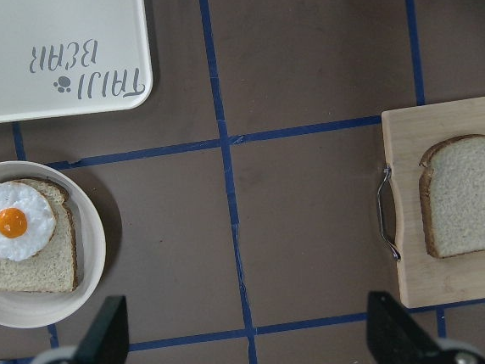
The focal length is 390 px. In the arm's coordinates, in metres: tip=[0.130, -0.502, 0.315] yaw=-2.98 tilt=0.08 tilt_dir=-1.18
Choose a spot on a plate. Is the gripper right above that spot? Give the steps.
Plate: pixel (13, 309)
Spot straight below the gripper: (230, 203)
Error right in the image ≈ -0.266 m
Error up in the image ≈ -0.123 m
Image right, in the arm's axes = (cos(yaw), sin(yaw)) = (cos(-2.98), sin(-2.98)) = (-0.987, -0.161)
Image up, in the arm's axes = (-sin(yaw), cos(yaw)) = (0.161, -0.987)
Move = error right × image right + error up × image up = -0.266 × (-0.987, -0.161) + (-0.123) × (0.161, -0.987) = (0.243, 0.164) m
Goal = tip + move = (0.130, -0.502) + (0.243, 0.164) = (0.373, -0.338) m
Distance to move = √(0.243² + 0.164²) = 0.293 m
Lined up (within 0.02 m)? 0.293 ≥ 0.02, so no
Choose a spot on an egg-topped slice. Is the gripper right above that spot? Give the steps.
Egg-topped slice: pixel (14, 215)
Spot straight below the gripper: (230, 203)
Error right in the image ≈ -0.247 m
Error up in the image ≈ -0.004 m
Image right, in the arm's axes = (cos(yaw), sin(yaw)) = (cos(-2.98), sin(-2.98)) = (-0.987, -0.161)
Image up, in the arm's axes = (-sin(yaw), cos(yaw)) = (0.161, -0.987)
Move = error right × image right + error up × image up = -0.247 × (-0.987, -0.161) + (-0.004) × (0.161, -0.987) = (0.243, 0.044) m
Goal = tip + move = (0.130, -0.502) + (0.243, 0.044) = (0.373, -0.458) m
Distance to move = √(0.243² + 0.044²) = 0.247 m
Lined up (within 0.02 m)? 0.247 ≥ 0.02, so no
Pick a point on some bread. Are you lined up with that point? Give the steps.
Bread: pixel (452, 182)
Spot straight below the gripper: (230, 203)
Error right in the image ≈ 0.253 m
Error up in the image ≈ 0.023 m
Image right, in the arm's axes = (cos(yaw), sin(yaw)) = (cos(-2.98), sin(-2.98)) = (-0.987, -0.161)
Image up, in the arm's axes = (-sin(yaw), cos(yaw)) = (0.161, -0.987)
Move = error right × image right + error up × image up = 0.253 × (-0.987, -0.161) + 0.023 × (0.161, -0.987) = (-0.246, -0.063) m
Goal = tip + move = (0.130, -0.502) + (-0.246, -0.063) = (-0.116, -0.565) m
Distance to move = √((-0.246)² + (-0.063)²) = 0.254 m
Lined up (within 0.02 m)? 0.254 ≥ 0.02, so no
